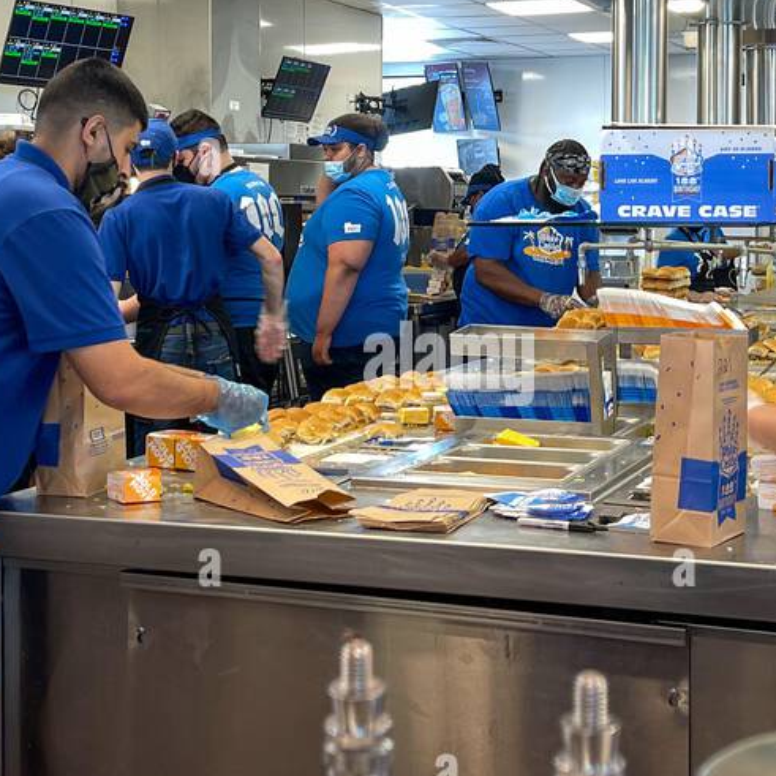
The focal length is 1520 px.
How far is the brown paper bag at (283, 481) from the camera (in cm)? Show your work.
Endpoints: (194, 461), (354, 505)
True span ~ 32.6 cm
Apparent span = sqrt((354 - 194)**2 + (505 - 461)**2) = 166 px
Distance = focal length * true span / apparent span = 1520 * 32.6 / 166 = 298.5 cm
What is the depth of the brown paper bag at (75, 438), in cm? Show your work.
Endpoints: (67, 361), (47, 494)
True span ~ 28.1 cm
Apparent span = sqrt((67 - 47)**2 + (494 - 361)**2) = 134 px
Distance = focal length * true span / apparent span = 1520 * 28.1 / 134 = 318.7 cm
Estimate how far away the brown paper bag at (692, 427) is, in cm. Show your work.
Endpoints: (705, 330), (696, 549)
True span ~ 38.0 cm
Apparent span = sqrt((705 - 696)**2 + (549 - 330)**2) = 219 px
Distance = focal length * true span / apparent span = 1520 * 38.0 / 219 = 263.7 cm
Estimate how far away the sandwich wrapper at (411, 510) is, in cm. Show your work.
Endpoints: (352, 510), (485, 510)
True span ~ 25.1 cm
Apparent span = 485 - 352 = 133 px
Distance = focal length * true span / apparent span = 1520 * 25.1 / 133 = 286.9 cm
